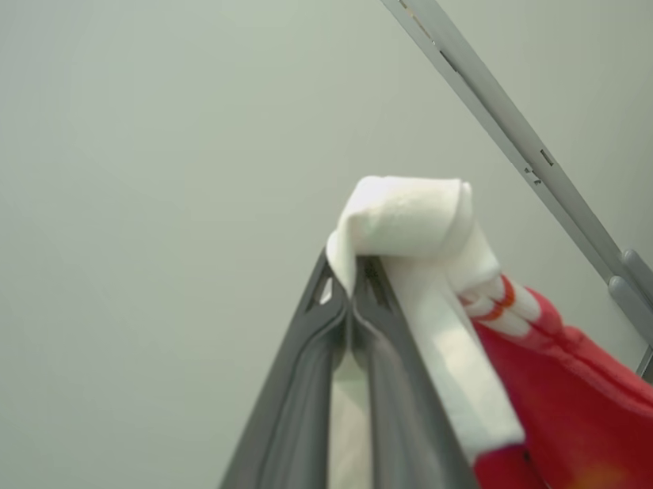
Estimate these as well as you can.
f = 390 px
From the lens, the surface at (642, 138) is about 763 mm away.
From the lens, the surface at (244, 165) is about 490 mm away.
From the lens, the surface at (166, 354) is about 444 mm away.
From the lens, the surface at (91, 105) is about 426 mm away.
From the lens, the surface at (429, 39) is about 612 mm away.
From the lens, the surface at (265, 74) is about 506 mm away.
